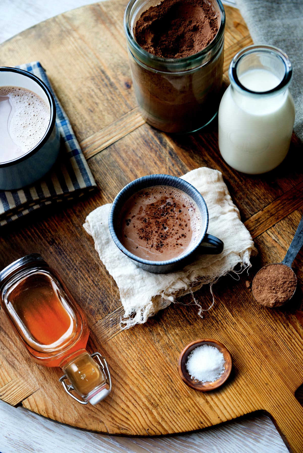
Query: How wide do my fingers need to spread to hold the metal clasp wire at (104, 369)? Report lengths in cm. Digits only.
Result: 4.1
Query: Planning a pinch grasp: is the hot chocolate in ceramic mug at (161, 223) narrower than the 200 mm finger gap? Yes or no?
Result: Yes.
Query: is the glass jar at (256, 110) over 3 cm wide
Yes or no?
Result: Yes.
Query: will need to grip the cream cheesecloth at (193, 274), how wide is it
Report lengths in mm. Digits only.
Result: 146
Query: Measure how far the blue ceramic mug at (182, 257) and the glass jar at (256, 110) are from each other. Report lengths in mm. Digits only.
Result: 158
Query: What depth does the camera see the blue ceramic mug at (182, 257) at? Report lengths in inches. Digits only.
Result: 21.4
